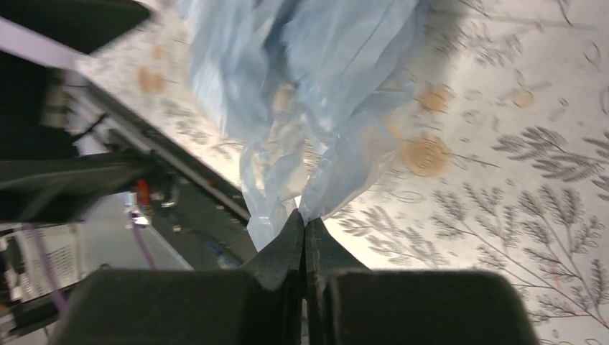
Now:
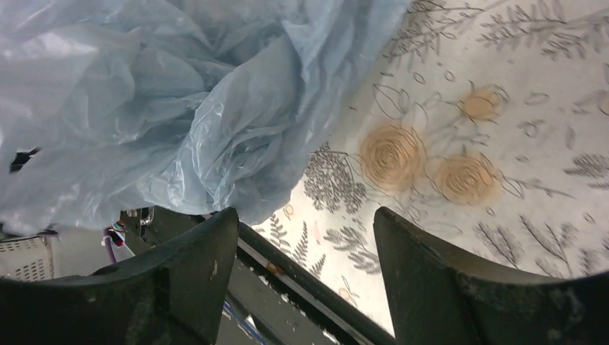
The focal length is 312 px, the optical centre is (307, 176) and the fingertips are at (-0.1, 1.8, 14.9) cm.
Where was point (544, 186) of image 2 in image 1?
[480, 160]
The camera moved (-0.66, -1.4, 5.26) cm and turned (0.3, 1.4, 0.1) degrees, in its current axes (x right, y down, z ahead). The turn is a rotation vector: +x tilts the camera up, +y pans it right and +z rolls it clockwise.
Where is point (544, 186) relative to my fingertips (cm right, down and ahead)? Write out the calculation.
Same point in image 1: (480, 160)
Lens distortion: small
Without the rotation = (480, 160) rotated by (-0.3, -1.4, -0.1) degrees = (470, 162)
Disparity in x = 470 - 544 = -74 px
Pixels from centre = 470 - 307 = 163 px
Depth = (focal length × move right - pixels from centre × move ahead) / disparity = (312 × (-0.66) - 163 × 5.26) / (-74) = (-205.92 - 857.38) / (-74) = -1063.3 / (-74) = 14.4 cm
Right of the camera = (x - centre x) × depth / focal length = (544 - 307) × 14.4 / 312 = 10.9 cm
Down from the camera = (y - centre y) × depth / focal length = (186 - 176) × 14.4 / 312 = 0.5 cm
From the fingertips = (right, down, depth) - fingertips = (10.9, 0.5, 14.4) - (-0.1, 1.8, 14.9) = (11.0, -1.3, -0.5) cm
Between the fingers? no
